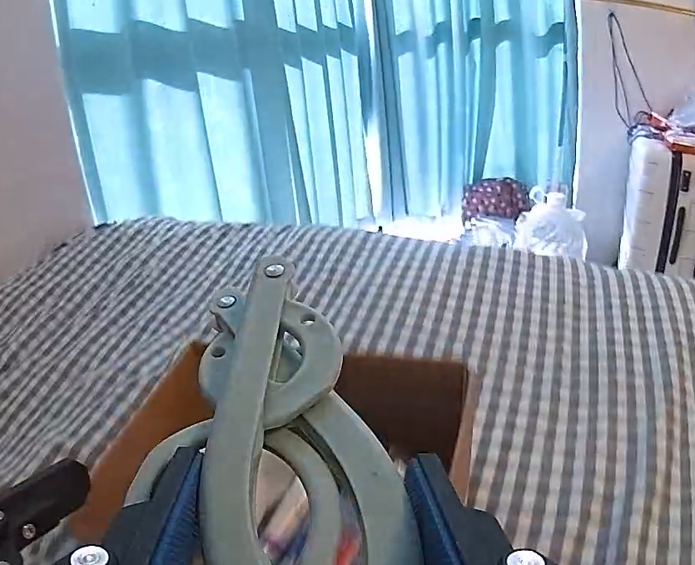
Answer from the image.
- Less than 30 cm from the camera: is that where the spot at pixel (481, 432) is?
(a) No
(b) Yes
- a
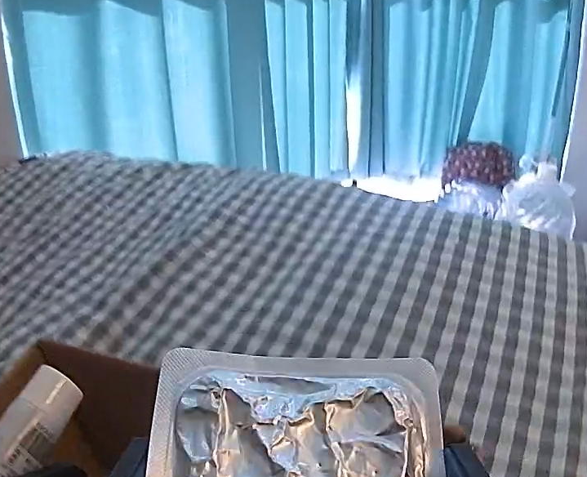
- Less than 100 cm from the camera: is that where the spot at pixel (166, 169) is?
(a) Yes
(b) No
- a
